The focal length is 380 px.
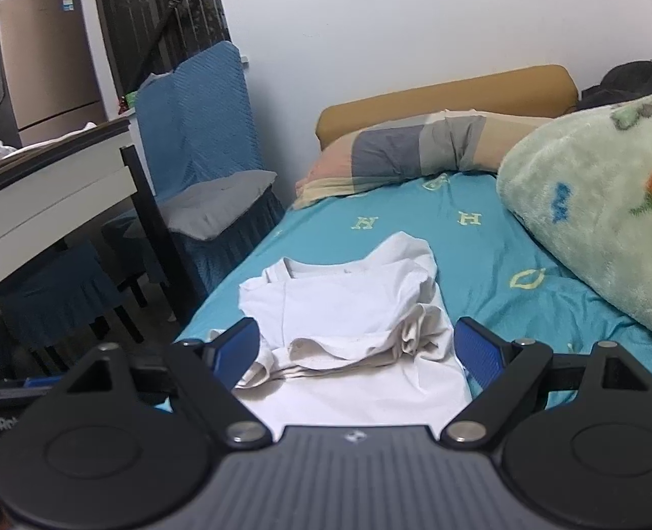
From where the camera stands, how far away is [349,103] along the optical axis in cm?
115.2

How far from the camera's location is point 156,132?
58.02 inches

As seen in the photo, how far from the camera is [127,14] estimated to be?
4.748ft

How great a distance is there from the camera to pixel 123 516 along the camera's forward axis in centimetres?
3.7

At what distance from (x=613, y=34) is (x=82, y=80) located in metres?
2.364

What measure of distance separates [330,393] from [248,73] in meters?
1.331

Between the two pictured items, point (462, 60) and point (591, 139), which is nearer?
point (591, 139)

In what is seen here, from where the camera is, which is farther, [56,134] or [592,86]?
[56,134]

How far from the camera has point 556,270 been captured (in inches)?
17.16

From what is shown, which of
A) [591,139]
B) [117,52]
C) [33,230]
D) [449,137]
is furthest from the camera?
[117,52]

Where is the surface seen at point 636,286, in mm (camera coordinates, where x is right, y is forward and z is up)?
(302, 277, -29)

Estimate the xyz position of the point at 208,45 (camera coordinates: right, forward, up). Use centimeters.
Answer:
(-54.3, 141.3, 95.6)

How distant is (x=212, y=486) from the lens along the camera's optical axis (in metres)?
0.047

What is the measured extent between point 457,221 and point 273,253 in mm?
341

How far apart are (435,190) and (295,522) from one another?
765 millimetres

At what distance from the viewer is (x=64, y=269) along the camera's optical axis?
1.003m

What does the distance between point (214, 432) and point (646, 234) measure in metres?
0.387

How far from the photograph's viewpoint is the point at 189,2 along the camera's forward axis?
4.356 ft

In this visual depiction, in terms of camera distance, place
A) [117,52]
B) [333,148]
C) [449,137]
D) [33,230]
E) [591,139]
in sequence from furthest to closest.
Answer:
[117,52] → [333,148] → [449,137] → [33,230] → [591,139]

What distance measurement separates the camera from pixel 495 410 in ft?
0.202

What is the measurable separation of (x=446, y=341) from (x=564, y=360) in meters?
0.262

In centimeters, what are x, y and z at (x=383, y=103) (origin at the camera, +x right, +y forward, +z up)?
(17.4, 109.2, 50.5)
